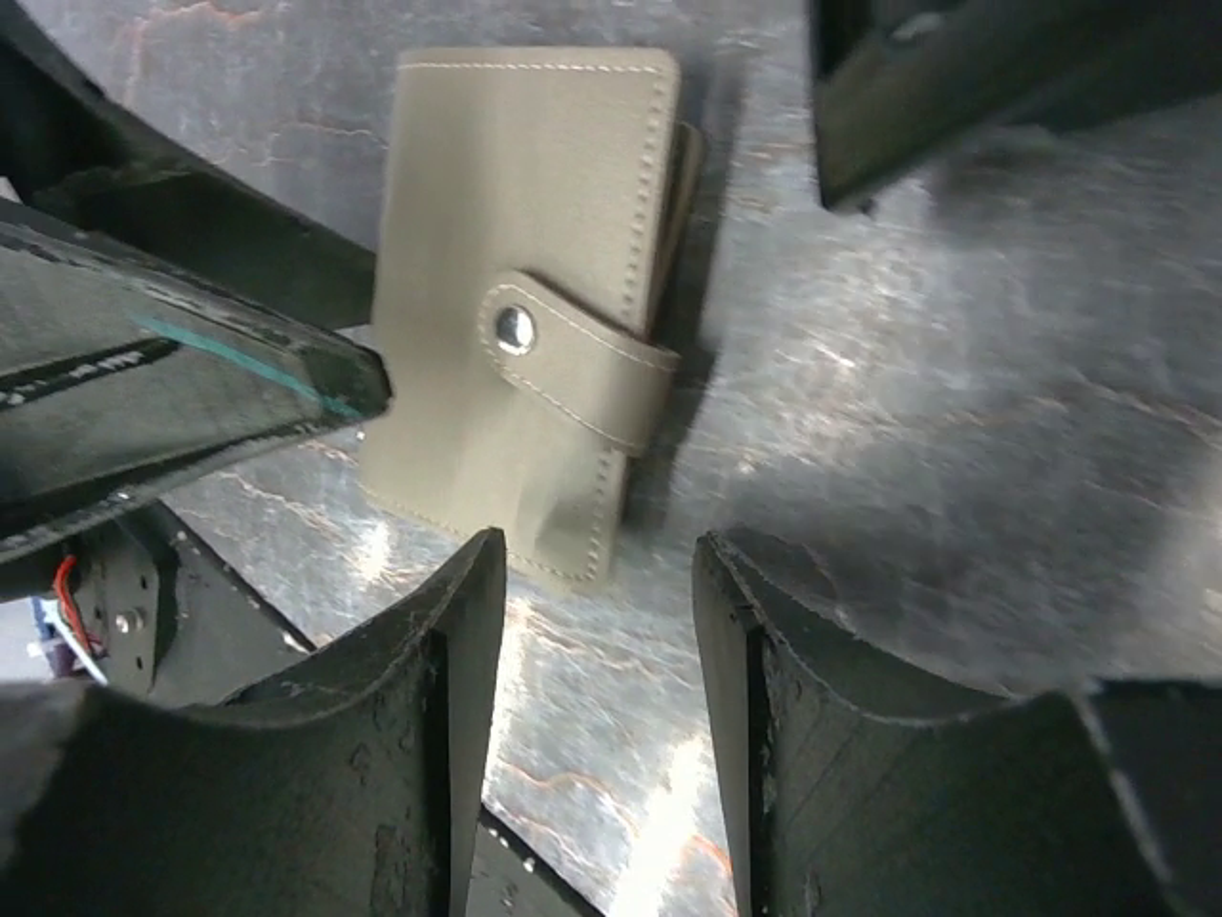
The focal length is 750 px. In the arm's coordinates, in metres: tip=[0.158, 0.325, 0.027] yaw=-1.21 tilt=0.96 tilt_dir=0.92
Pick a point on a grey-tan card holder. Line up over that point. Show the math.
Grey-tan card holder: pixel (541, 176)
Going straight down, the gripper lands at: (601, 548)
Gap right in the picture ≈ -0.009 m
Gap up in the picture ≈ 0.072 m
Picture right, in the arm's axes = (cos(yaw), sin(yaw)) = (cos(-1.21), sin(-1.21)) = (0.353, -0.936)
Picture up, in the arm's axes = (-sin(yaw), cos(yaw)) = (0.936, 0.353)
Move = gap right × picture right + gap up × picture up = -0.009 × (0.353, -0.936) + 0.072 × (0.936, 0.353) = (0.064, 0.034) m
New position = tip + move = (0.158, 0.325) + (0.064, 0.034) = (0.222, 0.359) m
Length of the move = √(0.064² + 0.034²) = 0.072 m
Lined up before moving (within 0.02 m)? 0.072 ≥ 0.02, so no
